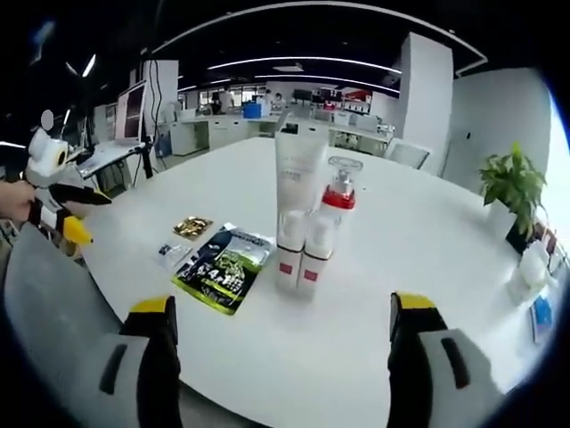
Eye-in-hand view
Compute the depth of the small gold foil packet seen at x=191, y=227 in camera coordinates. Answer in a sentence. It's about 348 millimeters away.
How wide must the gripper open to fit around the small white bottle seen at x=291, y=231? Tell me briefly. Around 28 millimeters across.
For the log: distance between the small white bottle seen at x=291, y=231 and the small gold foil packet seen at x=191, y=227? Tell me briefly. Around 252 millimeters.
